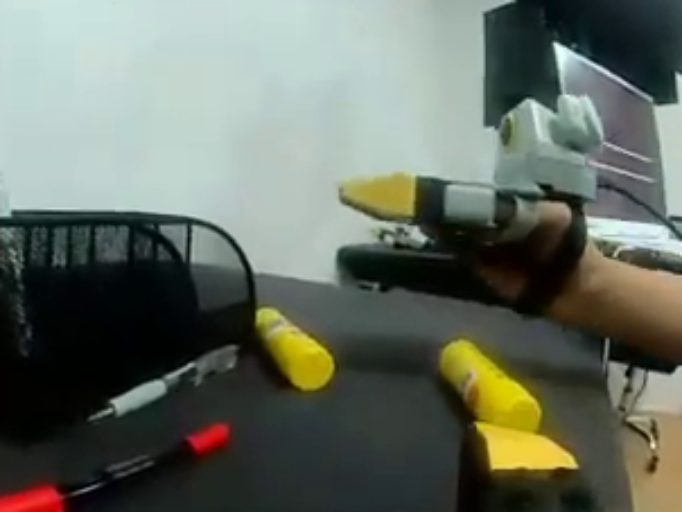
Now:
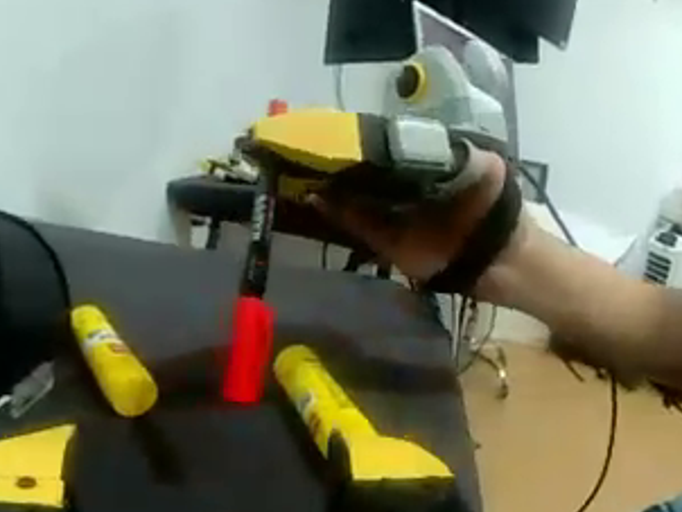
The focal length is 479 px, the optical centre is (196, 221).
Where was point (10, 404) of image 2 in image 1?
[195, 371]
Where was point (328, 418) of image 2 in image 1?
[486, 389]
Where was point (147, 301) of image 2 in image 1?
[323, 320]
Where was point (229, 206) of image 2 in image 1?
[397, 268]
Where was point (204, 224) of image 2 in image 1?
[372, 288]
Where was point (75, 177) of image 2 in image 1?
[252, 230]
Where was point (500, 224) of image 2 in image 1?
moved
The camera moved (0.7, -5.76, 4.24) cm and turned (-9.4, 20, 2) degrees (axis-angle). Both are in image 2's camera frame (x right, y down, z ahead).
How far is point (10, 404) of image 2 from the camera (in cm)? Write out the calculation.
Same point in image 1: (195, 371)
Lens distortion: too large to triangulate
Depth ≈ 24.6 cm
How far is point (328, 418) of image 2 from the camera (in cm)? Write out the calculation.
Same point in image 1: (486, 389)
Lens distortion: too large to triangulate
Depth ≈ 23.3 cm
